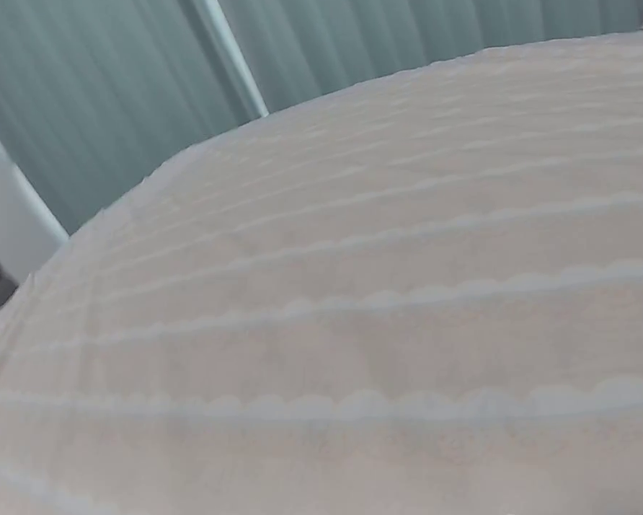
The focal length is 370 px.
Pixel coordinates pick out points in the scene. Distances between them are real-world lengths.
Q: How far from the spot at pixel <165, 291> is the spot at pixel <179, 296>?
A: 3.2cm.
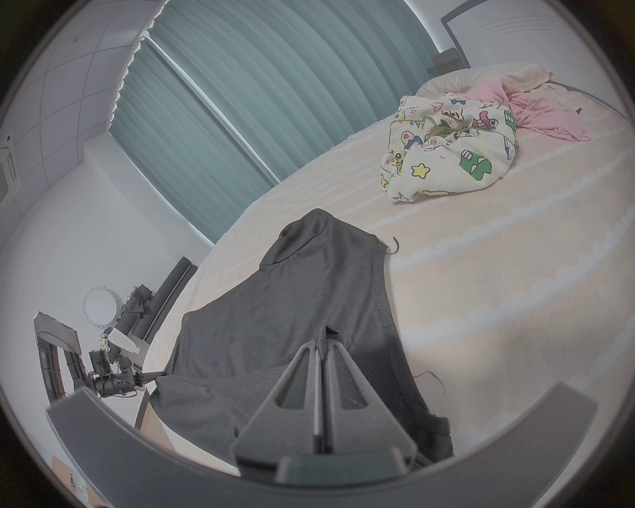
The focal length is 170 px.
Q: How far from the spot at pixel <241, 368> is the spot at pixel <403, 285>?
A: 22.3cm.
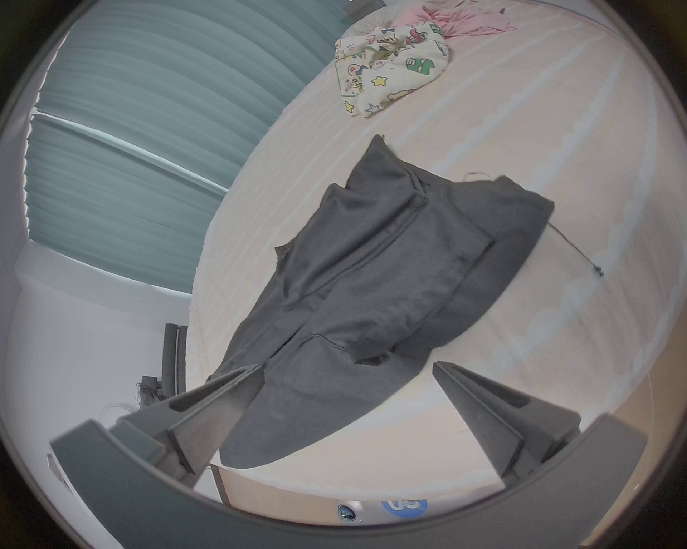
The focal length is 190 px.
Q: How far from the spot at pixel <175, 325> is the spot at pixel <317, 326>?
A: 251.0cm.
